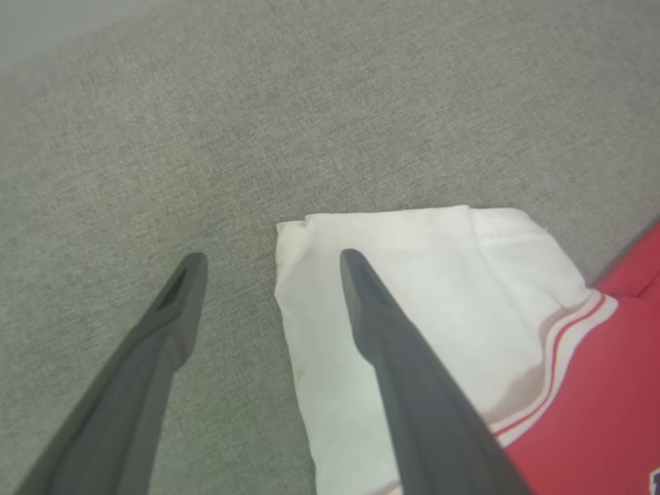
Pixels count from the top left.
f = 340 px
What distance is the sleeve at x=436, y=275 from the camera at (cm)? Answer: 16.4
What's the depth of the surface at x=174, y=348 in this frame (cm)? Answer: 7.7
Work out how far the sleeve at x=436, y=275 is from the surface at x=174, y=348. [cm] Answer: 12.3
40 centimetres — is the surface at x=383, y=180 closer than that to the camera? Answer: yes
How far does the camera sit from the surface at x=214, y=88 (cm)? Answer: 16.6
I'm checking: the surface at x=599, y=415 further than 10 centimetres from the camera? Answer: yes
